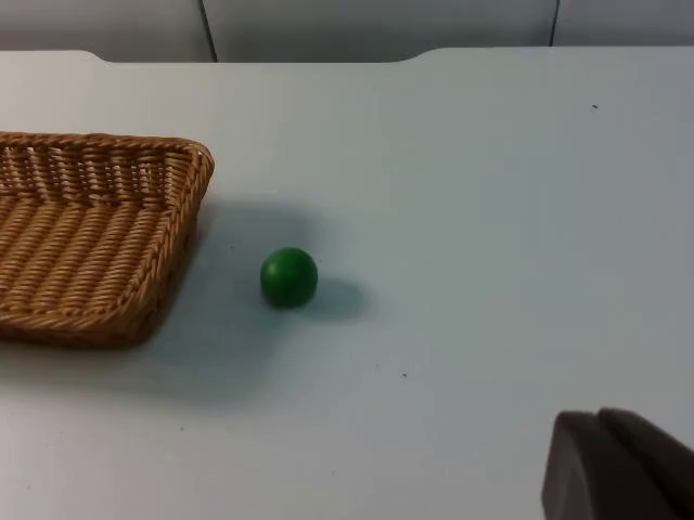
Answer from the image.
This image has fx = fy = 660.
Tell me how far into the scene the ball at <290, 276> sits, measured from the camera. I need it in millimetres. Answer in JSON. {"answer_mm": 487}
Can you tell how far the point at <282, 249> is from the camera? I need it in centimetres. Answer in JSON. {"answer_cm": 50.5}
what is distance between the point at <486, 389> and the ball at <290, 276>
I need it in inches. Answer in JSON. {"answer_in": 6.3}
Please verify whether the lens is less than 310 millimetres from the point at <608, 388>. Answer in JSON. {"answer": false}
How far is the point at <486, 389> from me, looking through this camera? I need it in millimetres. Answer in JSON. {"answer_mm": 453}
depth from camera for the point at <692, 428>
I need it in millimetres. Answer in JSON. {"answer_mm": 425}
